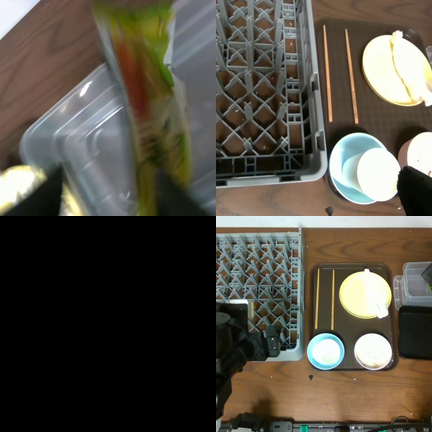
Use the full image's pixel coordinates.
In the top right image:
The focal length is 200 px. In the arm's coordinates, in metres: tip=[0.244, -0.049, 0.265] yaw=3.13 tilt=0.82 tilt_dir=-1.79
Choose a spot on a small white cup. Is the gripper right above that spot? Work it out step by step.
Small white cup: at (379, 174)
Spot straight below the gripper: (273, 176)
Gap right in the picture ≈ 0.163 m
Gap up in the picture ≈ 0.005 m
Picture right, in the arm's axes = (cos(yaw), sin(yaw)) = (cos(3.13), sin(3.13)) = (-1.000, 0.012)
Picture up, in the arm's axes = (-sin(yaw), cos(yaw)) = (-0.012, -1.000)
Move = gap right · picture right + gap up · picture up = 0.163 · (-1.000, 0.012) + 0.005 · (-0.012, -1.000) = (-0.163, -0.003) m
Target = tip + move = (0.244, -0.049) + (-0.163, -0.003) = (0.081, -0.052) m
Length of the move = √((-0.163)² + (-0.003)²) = 0.163 m
Lined up (within 0.02 m)? 0.163 ≥ 0.02, so no
